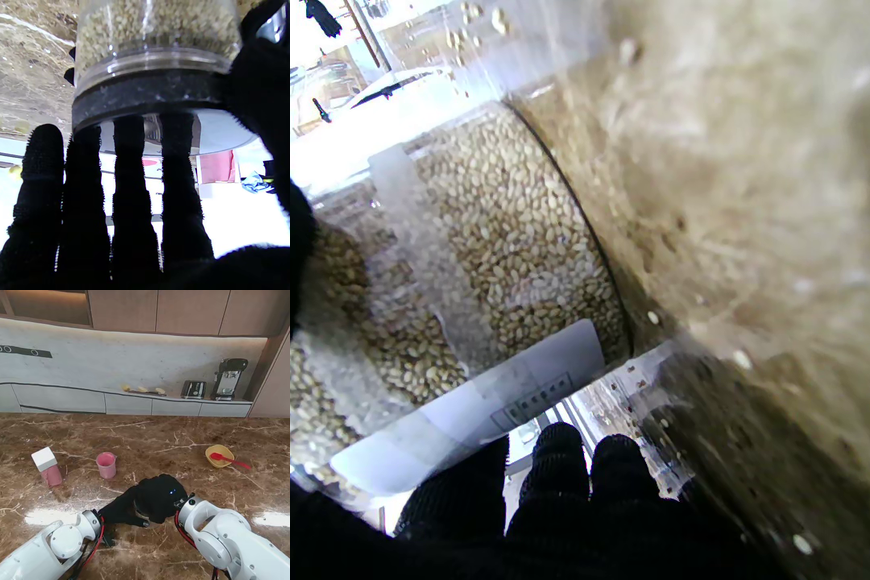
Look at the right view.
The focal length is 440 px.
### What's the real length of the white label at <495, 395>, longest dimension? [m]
Approx. 0.058 meters

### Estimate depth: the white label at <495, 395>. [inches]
Approx. 3.6 inches

